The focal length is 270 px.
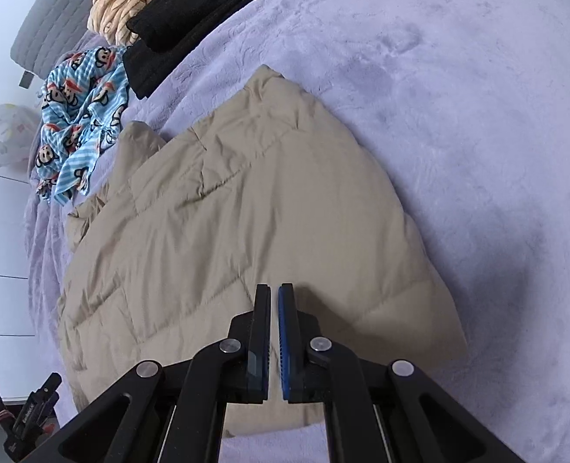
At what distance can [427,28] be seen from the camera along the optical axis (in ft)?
0.53

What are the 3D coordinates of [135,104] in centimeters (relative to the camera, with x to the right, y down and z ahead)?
(-26.3, -22.6, 38.1)

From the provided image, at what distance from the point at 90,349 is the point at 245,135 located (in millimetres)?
279

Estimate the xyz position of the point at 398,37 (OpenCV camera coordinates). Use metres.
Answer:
(0.104, -0.171, 0.177)

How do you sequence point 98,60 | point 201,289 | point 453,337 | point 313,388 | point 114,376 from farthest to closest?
1. point 98,60
2. point 114,376
3. point 201,289
4. point 453,337
5. point 313,388

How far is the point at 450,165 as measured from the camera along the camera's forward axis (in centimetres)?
15.2

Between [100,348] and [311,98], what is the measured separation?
11.86 inches

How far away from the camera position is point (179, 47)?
0.32 m

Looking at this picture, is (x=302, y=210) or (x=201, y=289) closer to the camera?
(x=302, y=210)

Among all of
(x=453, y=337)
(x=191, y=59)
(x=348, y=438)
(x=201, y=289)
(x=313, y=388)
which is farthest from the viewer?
(x=191, y=59)

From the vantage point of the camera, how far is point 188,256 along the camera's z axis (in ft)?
0.55

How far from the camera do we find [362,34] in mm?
194

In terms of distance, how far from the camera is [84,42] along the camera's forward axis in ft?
2.25

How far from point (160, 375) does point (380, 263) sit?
10.1 centimetres

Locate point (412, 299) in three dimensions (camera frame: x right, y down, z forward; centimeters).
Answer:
(5.9, 3.1, 11.1)

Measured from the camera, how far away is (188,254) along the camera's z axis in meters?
0.17

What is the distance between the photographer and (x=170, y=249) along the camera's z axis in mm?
171

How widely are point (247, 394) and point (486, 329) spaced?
153mm

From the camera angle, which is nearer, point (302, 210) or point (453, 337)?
point (453, 337)

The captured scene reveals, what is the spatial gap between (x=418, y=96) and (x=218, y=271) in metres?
0.19

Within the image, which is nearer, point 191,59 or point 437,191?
point 437,191

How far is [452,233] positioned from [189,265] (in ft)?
0.56

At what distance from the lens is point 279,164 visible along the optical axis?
0.510ft
